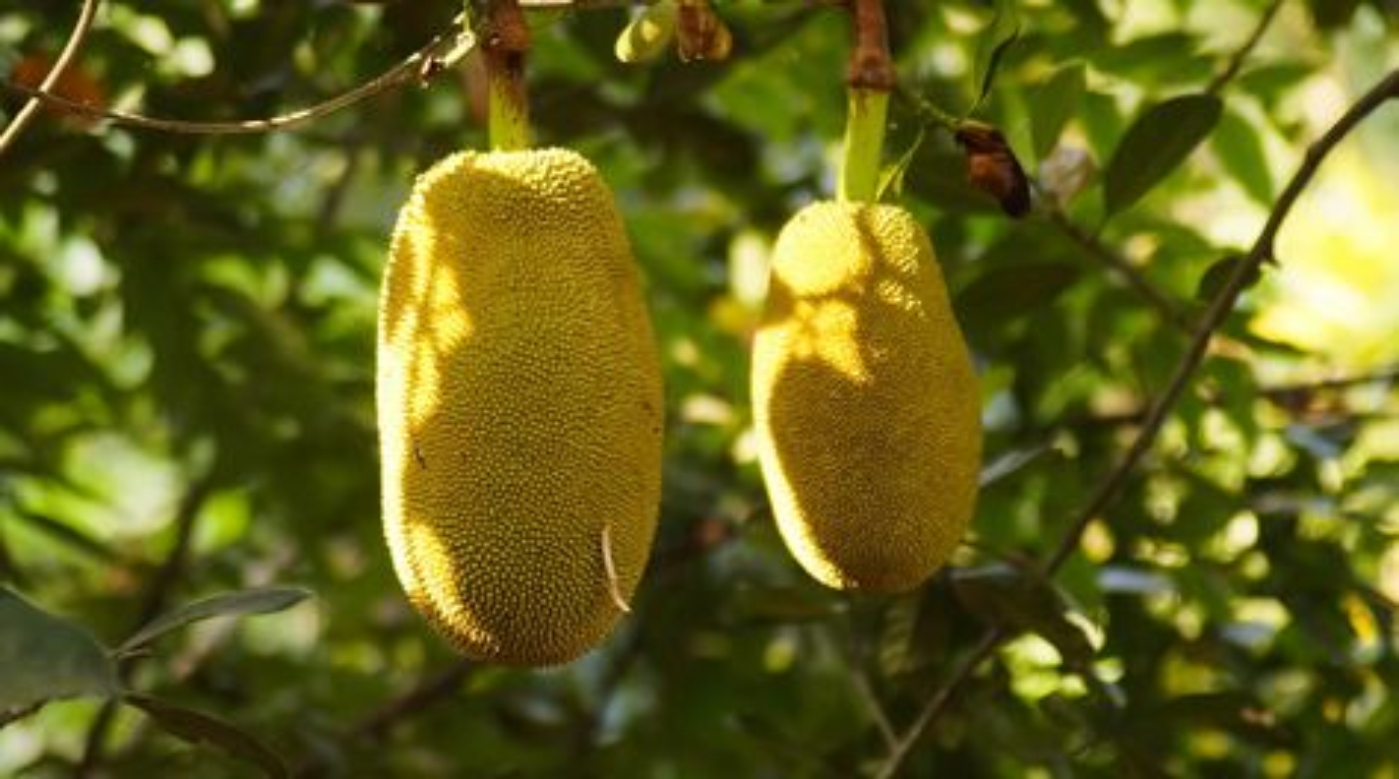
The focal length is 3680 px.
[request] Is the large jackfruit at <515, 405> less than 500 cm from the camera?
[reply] Yep.
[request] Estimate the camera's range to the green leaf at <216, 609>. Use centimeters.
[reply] About 203.7 cm.
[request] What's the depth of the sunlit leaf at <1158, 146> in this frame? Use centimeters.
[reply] Close to 251.7 cm.
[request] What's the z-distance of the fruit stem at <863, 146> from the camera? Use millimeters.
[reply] It's roughly 2214 mm from the lens.
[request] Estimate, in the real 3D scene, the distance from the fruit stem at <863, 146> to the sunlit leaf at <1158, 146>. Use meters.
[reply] roughly 0.372 m
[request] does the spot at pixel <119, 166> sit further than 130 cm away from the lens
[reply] Yep.
